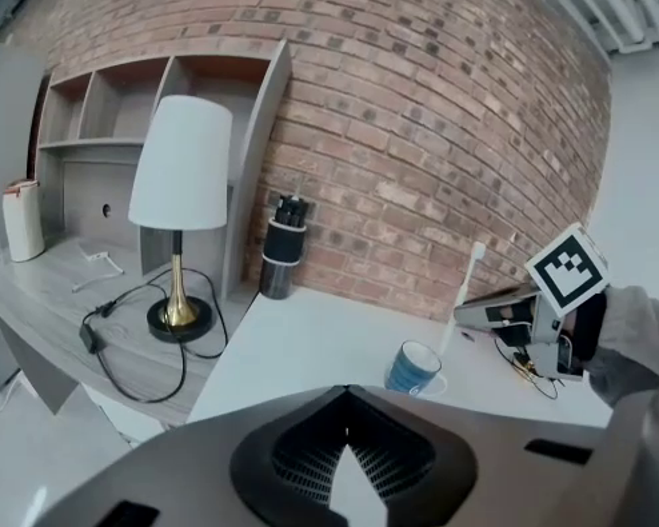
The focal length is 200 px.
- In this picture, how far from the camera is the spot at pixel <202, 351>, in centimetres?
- Approximately 30.8 centimetres.
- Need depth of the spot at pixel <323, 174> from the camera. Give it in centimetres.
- 52.2 centimetres from the camera.
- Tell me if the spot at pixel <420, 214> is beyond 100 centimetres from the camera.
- No
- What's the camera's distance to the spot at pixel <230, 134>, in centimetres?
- Somewhere near 28.9 centimetres.
